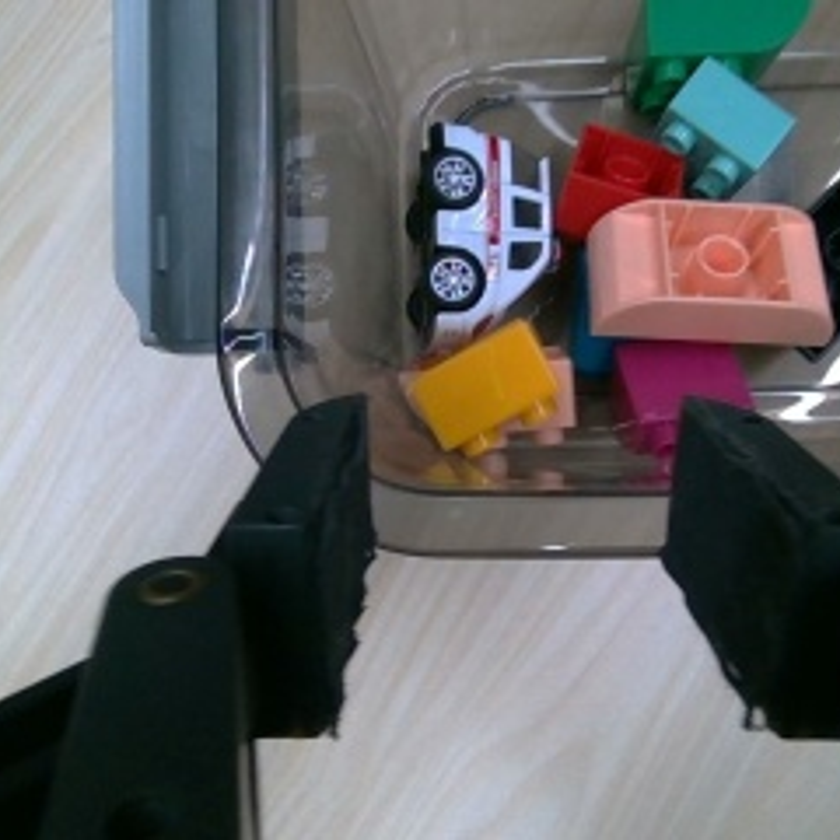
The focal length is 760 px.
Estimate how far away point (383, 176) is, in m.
0.221
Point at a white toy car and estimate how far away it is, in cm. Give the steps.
Location: (477, 229)
Edge pixels: (481, 325), (488, 133)
Apparent size = √((488 - 481)² + (325 - 133)²) = 192 px
True size ≈ 5.4 cm
Distance from the camera = focal length × true size / apparent size = 760 × 5.4 / 192 = 21.4 cm
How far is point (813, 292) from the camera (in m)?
0.194
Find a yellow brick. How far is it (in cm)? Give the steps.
Location: (481, 390)
Edge pixels: (424, 423), (546, 362)
Apparent size = √((546 - 424)² + (423 - 362)²) = 136 px
True size ≈ 3.6 cm
Distance from the camera = focal length × true size / apparent size = 760 × 3.6 / 136 = 20.1 cm
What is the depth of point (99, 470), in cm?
25.3
